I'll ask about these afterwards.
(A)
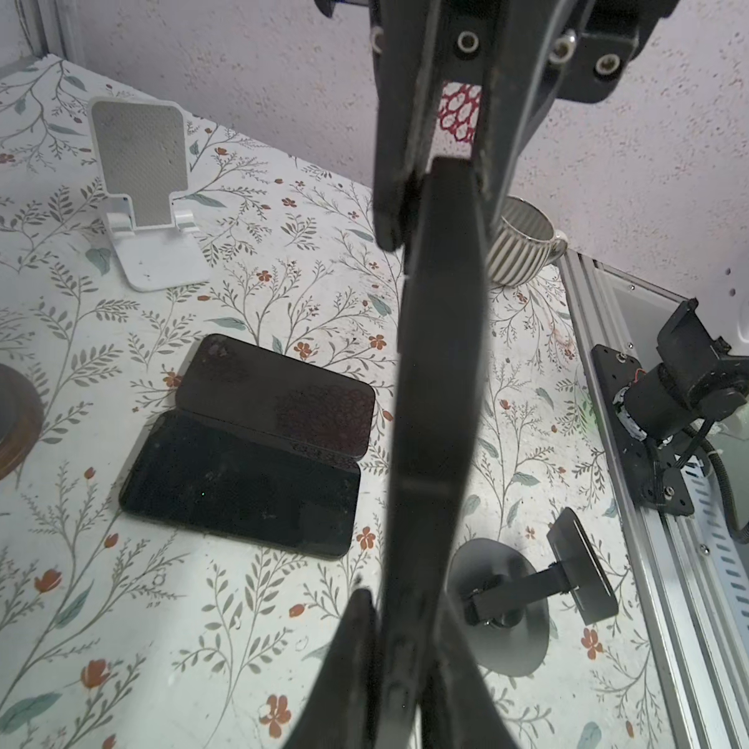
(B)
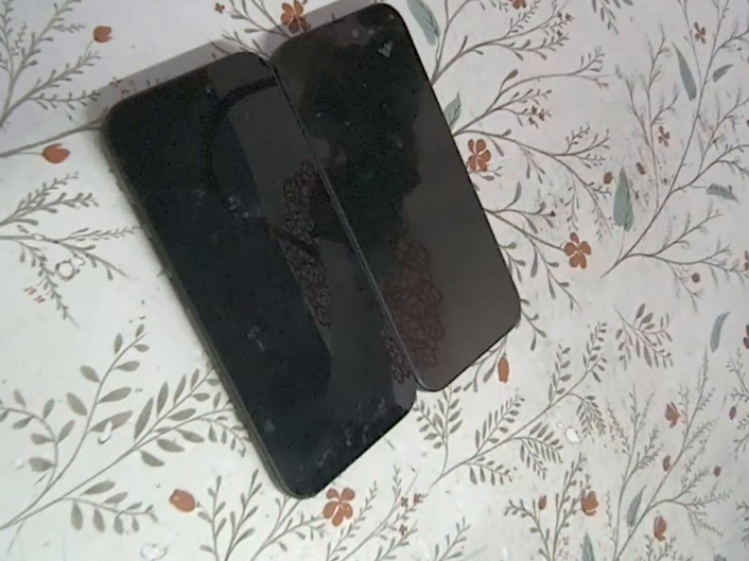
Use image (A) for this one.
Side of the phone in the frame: left.
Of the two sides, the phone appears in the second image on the left.
